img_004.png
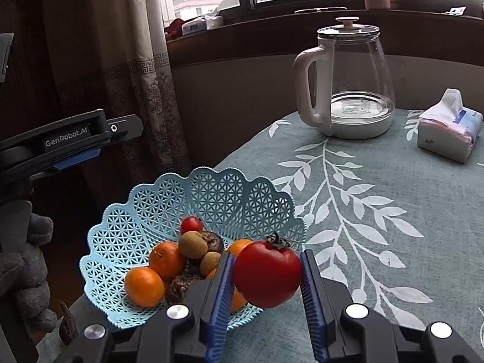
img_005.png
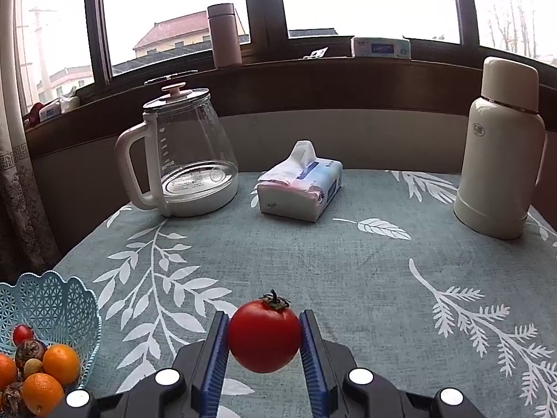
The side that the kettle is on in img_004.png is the right.
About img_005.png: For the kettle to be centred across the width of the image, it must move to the right.
